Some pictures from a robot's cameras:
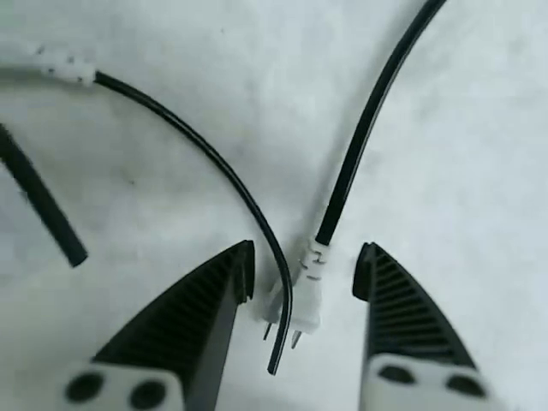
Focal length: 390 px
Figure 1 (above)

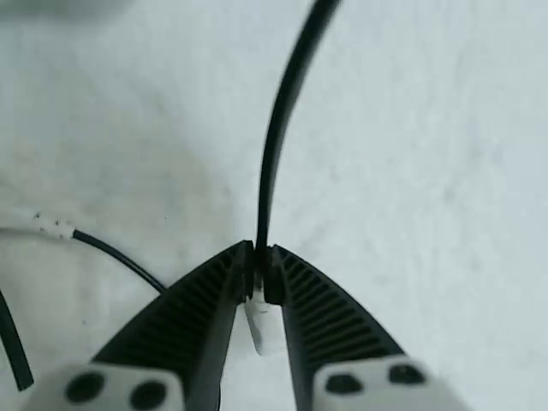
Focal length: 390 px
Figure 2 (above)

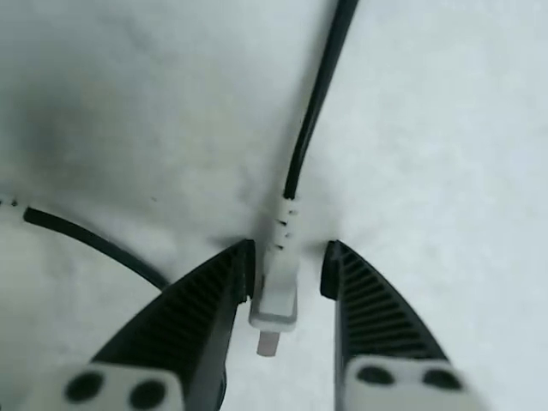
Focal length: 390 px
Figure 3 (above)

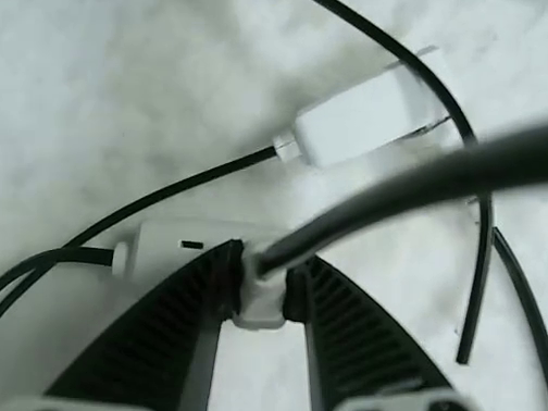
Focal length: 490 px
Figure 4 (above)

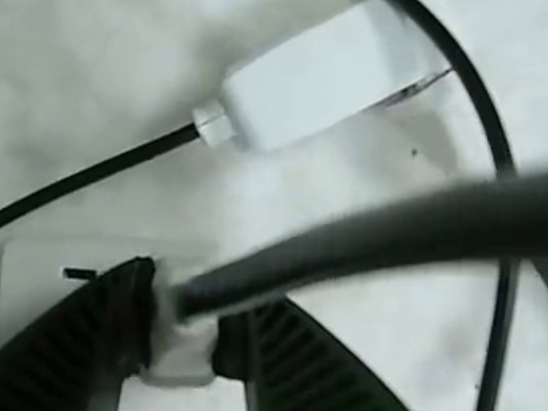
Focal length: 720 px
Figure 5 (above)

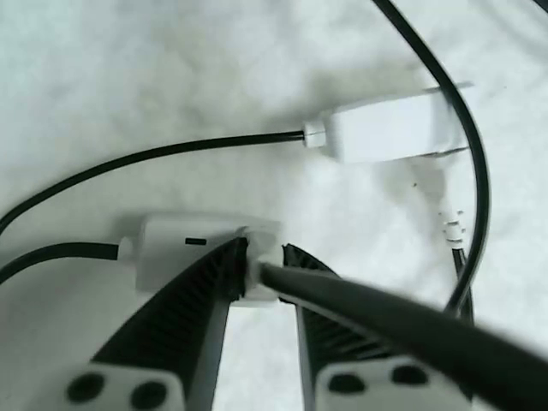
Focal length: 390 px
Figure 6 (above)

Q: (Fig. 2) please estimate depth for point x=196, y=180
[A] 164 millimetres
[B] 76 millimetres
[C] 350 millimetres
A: [A]
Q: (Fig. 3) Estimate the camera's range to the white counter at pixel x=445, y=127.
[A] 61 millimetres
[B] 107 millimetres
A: [B]
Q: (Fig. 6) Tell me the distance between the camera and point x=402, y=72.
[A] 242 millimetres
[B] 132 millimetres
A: [B]
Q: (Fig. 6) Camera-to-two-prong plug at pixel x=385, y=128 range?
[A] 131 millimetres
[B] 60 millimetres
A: [A]
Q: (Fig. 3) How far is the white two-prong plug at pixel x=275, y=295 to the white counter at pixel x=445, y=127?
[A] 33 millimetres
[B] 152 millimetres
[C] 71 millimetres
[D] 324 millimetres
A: [C]
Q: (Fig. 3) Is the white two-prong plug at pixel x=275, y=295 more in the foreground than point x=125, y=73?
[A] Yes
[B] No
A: [B]
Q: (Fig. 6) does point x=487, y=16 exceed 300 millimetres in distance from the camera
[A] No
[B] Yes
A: [A]
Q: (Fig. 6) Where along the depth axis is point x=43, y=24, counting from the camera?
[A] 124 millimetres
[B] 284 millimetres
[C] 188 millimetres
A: [A]
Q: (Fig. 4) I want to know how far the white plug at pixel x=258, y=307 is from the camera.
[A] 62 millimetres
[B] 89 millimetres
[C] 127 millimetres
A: [C]
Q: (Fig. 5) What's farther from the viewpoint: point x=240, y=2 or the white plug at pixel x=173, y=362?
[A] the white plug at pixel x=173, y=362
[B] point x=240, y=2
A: [B]
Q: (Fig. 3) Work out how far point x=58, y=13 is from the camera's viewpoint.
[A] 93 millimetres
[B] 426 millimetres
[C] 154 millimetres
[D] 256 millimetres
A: [A]
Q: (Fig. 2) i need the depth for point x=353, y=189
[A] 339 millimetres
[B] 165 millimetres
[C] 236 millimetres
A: [B]
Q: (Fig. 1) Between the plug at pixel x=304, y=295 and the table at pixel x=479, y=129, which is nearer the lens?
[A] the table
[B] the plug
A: [A]
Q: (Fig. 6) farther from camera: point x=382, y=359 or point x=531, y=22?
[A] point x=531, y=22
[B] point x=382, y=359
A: [A]
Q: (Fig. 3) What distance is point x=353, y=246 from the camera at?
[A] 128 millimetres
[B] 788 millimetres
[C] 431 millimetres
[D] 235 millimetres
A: [A]
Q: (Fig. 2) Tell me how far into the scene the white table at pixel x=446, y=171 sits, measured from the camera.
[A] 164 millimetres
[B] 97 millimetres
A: [A]
